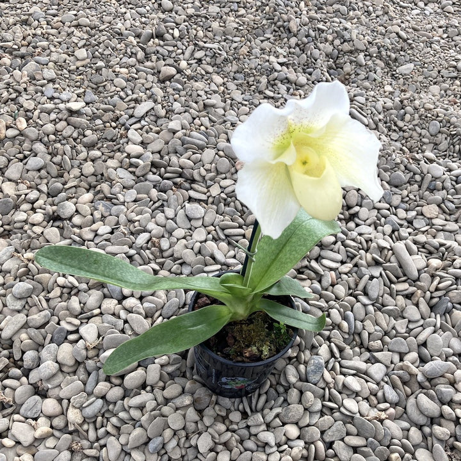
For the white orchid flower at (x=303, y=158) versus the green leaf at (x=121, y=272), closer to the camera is the white orchid flower.
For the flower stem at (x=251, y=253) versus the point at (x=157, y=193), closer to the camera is the flower stem at (x=251, y=253).
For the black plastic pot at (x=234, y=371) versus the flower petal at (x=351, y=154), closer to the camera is the flower petal.
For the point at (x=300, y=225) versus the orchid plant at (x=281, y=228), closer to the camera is the orchid plant at (x=281, y=228).
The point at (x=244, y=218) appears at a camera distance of 82.8 cm.
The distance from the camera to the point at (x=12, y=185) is 83.1 cm.
